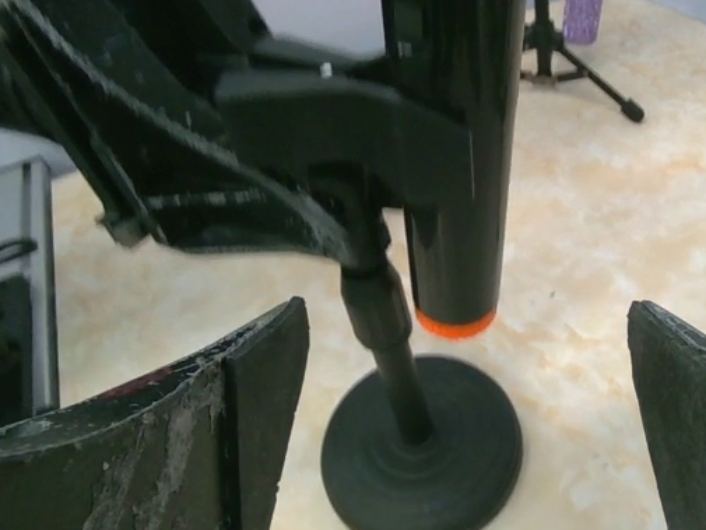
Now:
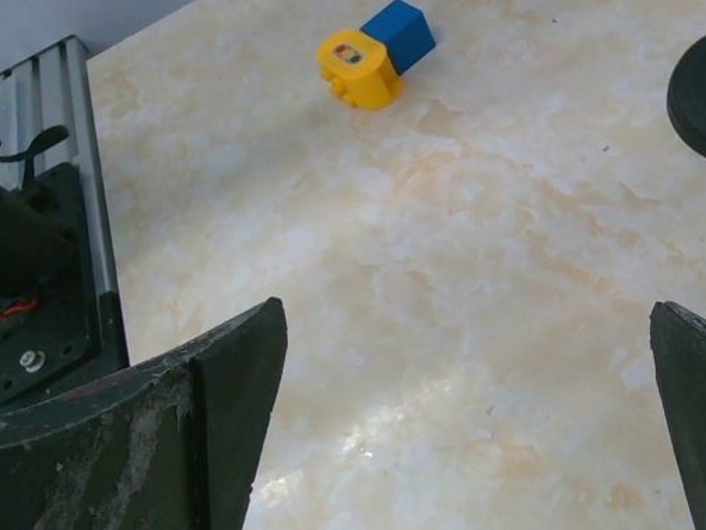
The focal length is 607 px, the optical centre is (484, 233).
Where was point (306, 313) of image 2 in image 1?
hidden
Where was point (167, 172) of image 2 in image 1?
[127, 291]
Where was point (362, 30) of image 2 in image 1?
hidden
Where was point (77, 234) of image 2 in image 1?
[22, 345]
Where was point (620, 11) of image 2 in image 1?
[562, 183]
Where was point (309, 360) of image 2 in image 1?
hidden
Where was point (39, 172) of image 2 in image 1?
out of view
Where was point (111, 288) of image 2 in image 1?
[51, 402]
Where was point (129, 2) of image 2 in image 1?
hidden
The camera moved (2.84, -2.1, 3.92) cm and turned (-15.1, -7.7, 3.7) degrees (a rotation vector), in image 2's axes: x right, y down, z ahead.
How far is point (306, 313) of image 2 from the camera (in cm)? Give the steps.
Same point in image 1: hidden, so can't triangulate
Depth by eye ~ 35.1 cm
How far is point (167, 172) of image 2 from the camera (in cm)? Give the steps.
Same point in image 1: (127, 291)
Lens distortion: small
Without the rotation = (127, 291) rotated by (15.1, 7.7, -3.7) degrees = (227, 150)
Disparity in x = 227 - 167 = 60 px
Pixels from centre = 227 - 484 = -257 px
Depth = (focal length * move right - pixels from centre * move ahead) / disparity = (607 * 2.84 - (-257) * 3.92) / 60 = (1723.88 - (-1007.44)) / 60 = 2731.32 / 60 = 45.5 cm
